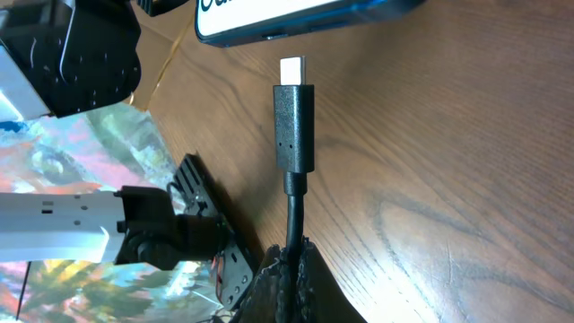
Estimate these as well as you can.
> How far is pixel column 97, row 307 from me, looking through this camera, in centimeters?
114.7 cm
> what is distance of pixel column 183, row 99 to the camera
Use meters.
0.680 m
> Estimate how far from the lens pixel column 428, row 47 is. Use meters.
0.308 m
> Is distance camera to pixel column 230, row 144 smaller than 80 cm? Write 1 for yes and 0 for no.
1
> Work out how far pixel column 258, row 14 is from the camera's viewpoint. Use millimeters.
69 mm
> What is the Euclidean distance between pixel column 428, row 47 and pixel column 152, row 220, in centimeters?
35.7 cm
